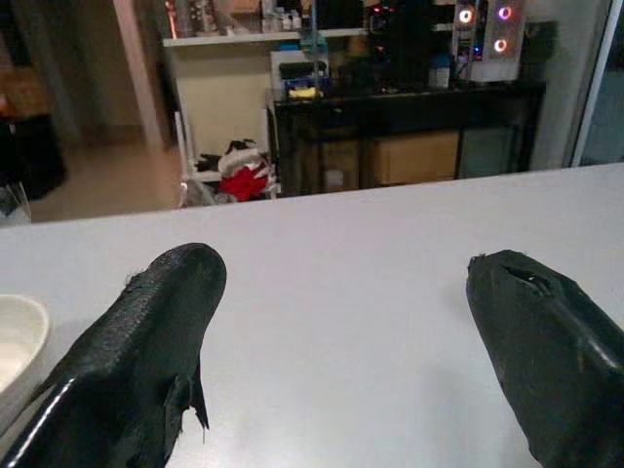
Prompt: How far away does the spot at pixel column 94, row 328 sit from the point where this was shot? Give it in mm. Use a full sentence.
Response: The spot at pixel column 94, row 328 has a depth from the camera of 63 millimetres.

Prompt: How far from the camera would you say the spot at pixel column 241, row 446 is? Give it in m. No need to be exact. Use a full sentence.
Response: The depth of the spot at pixel column 241, row 446 is 0.24 metres.

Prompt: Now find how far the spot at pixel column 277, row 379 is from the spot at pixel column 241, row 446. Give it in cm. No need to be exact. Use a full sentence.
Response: From the spot at pixel column 241, row 446 to the spot at pixel column 277, row 379 it is 5 centimetres.

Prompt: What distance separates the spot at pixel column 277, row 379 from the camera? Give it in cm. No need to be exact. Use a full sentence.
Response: In camera coordinates, the spot at pixel column 277, row 379 has a depth of 28 centimetres.

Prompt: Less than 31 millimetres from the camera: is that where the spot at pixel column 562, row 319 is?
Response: no

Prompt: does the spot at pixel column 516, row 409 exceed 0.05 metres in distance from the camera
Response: yes

